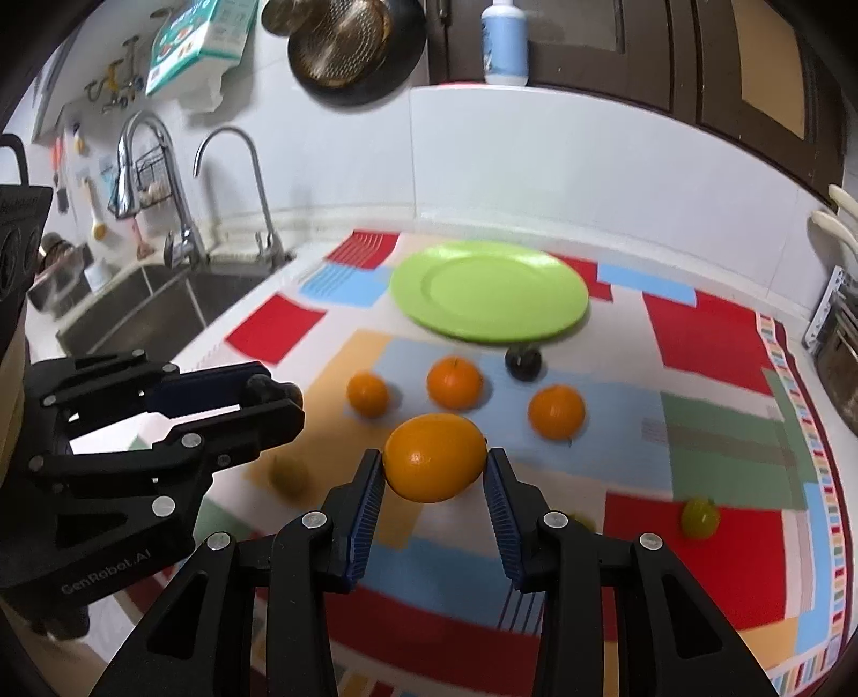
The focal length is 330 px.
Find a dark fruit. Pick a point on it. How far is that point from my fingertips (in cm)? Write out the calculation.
Where the fingertips would meet: pixel (436, 459), depth ≈ 12.9 cm
Dark fruit: pixel (523, 361), depth ≈ 24.7 cm
Ahead = object depth − fingertip depth = 24.7 − 12.9 = 11.8 cm
Right of the fingertips ≈ 6.7 cm
Down from the fingertips ≈ -4.2 cm
Straight-line distance = √(ahead² + right² + down²) = √(11.8² + 6.7² + (-4.2)²) = 14.2 cm
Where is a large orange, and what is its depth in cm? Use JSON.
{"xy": [436, 453], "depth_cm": 10.3}
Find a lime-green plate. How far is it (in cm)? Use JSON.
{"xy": [472, 291], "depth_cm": 36.1}
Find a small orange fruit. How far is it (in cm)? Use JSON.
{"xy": [555, 410], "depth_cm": 19.9}
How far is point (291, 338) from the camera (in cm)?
31.4
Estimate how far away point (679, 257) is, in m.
0.352
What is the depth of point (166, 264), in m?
0.491
